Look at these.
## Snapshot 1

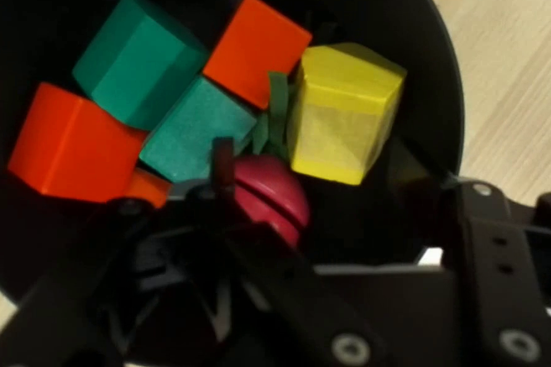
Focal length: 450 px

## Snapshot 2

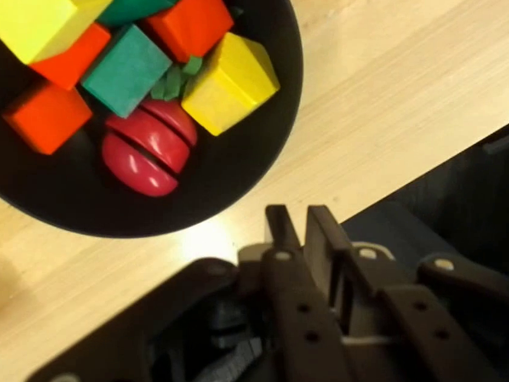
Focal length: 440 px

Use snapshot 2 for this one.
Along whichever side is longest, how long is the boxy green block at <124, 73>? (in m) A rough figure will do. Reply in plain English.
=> The object referred to as the boxy green block at <124, 73> is roughly 0.04 metres long.
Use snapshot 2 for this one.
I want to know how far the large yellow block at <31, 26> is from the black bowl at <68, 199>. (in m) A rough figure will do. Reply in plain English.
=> The estimated distance from the black bowl at <68, 199> to the large yellow block at <31, 26> is 0.10 metres.
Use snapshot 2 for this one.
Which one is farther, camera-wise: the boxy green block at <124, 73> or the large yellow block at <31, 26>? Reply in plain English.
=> Between the large yellow block at <31, 26> and the boxy green block at <124, 73>, the one that lies farther from the camera is the boxy green block.
